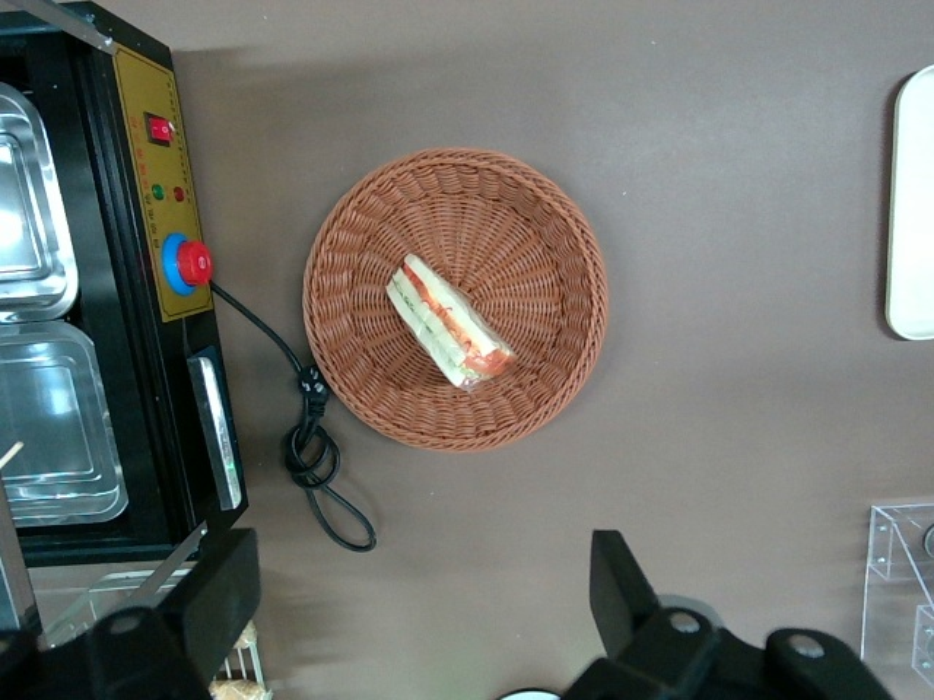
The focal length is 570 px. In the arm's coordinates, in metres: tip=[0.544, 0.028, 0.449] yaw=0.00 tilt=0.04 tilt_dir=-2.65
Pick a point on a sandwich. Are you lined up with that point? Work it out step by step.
Sandwich: pixel (448, 323)
Spot straight below the gripper: (469, 347)
Error right in the picture: about -0.019 m
Error up in the picture: about 0.018 m
Picture right, in the arm's axes = (cos(yaw), sin(yaw)) = (cos(0.00), sin(0.00)) = (1.000, 0.000)
Picture up, in the arm's axes = (-sin(yaw), cos(yaw)) = (0.000, 1.000)
Move = error right * picture right + error up * picture up = -0.019 * (1.000, 0.000) + 0.018 * (0.000, 1.000) = (-0.019, 0.018) m
Goal = tip + move = (0.544, 0.028) + (-0.019, 0.018) = (0.525, 0.046) m
Distance to move = sqrt((-0.019)^2 + 0.018^2) = 0.026 m
Lined up (within 0.02 m)? 0.026 >= 0.02, so no
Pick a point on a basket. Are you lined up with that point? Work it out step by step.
Basket: pixel (542, 220)
Spot straight below the gripper: (469, 347)
Error right in the picture: about 0.068 m
Error up in the picture: about 0.109 m
Picture right, in the arm's axes = (cos(yaw), sin(yaw)) = (cos(0.00), sin(0.00)) = (1.000, 0.000)
Picture up, in the arm's axes = (-sin(yaw), cos(yaw)) = (0.000, 1.000)
Move = error right * picture right + error up * picture up = 0.068 * (1.000, 0.000) + 0.109 * (0.000, 1.000) = (0.068, 0.109) m
Goal = tip + move = (0.544, 0.028) + (0.068, 0.109) = (0.612, 0.137) m
Distance to move = sqrt(0.068^2 + 0.109^2) = 0.128 m
Lined up (within 0.02 m)? 0.128 >= 0.02, so no
